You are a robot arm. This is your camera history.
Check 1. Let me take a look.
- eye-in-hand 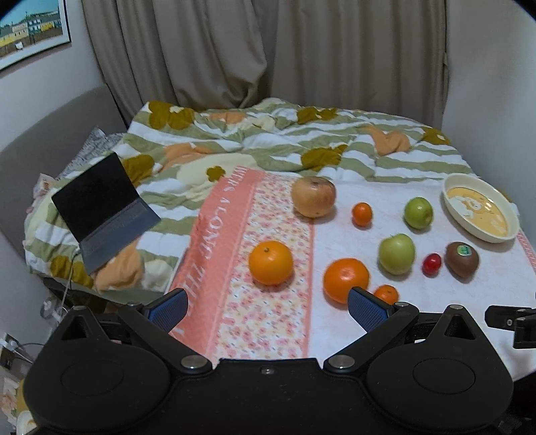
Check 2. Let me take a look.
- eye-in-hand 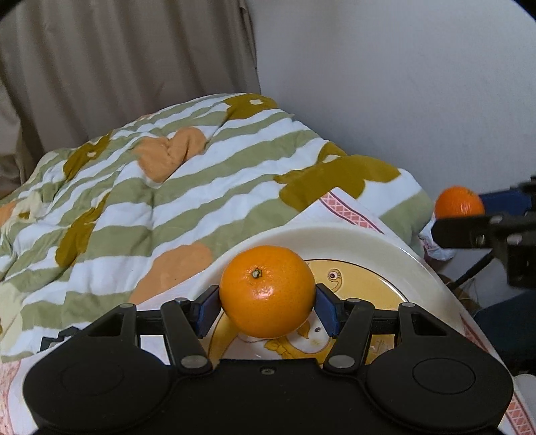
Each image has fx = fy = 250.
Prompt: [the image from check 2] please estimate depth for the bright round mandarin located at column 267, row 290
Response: about 0.126 m

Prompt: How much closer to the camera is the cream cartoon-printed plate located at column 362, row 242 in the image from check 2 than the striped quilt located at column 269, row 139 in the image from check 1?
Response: 0.776 m

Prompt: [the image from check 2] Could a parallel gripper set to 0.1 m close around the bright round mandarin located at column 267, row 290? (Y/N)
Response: Y

